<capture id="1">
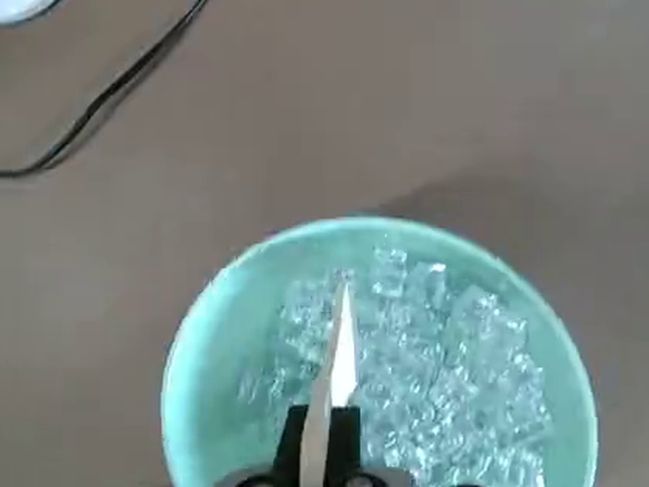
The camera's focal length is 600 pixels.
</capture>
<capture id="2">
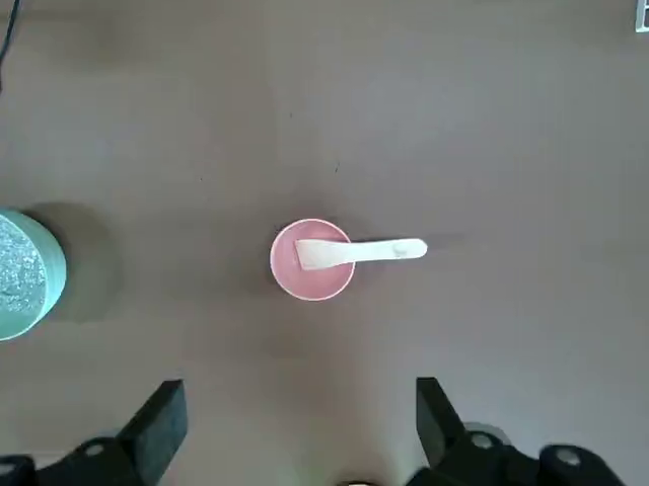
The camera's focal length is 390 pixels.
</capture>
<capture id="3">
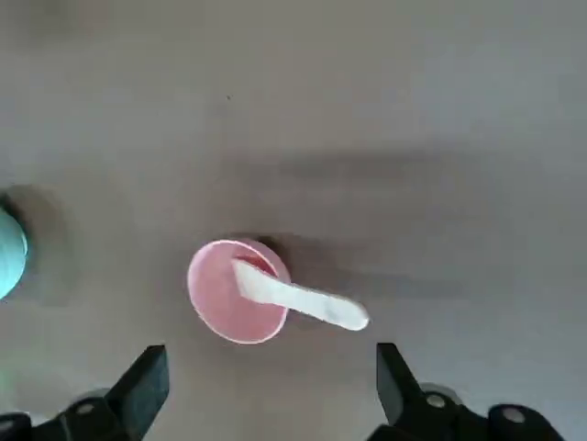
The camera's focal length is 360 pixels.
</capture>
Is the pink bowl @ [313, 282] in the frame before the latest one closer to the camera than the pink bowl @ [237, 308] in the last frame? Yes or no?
No.
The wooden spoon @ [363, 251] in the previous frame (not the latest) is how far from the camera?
Approx. 53.5 cm.
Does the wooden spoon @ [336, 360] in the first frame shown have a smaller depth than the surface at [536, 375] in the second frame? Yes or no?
Yes.
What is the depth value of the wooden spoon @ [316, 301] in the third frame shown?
Approx. 31.2 cm.
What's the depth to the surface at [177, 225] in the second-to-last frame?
Approx. 61.2 cm.
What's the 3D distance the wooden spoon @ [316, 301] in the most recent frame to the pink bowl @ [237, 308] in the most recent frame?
Approx. 14.4 cm.
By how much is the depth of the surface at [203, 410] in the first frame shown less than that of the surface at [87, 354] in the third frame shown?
28.2 cm.
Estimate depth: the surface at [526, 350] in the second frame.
Approx. 62.7 cm.
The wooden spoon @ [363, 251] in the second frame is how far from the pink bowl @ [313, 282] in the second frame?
Approx. 10.1 cm.
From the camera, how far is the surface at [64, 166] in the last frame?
Approx. 50.3 cm.
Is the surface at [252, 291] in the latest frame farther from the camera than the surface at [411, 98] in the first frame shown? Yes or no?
Yes.
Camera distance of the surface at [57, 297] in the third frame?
Approx. 58.5 cm.
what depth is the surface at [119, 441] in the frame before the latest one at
Approx. 10.5 cm.
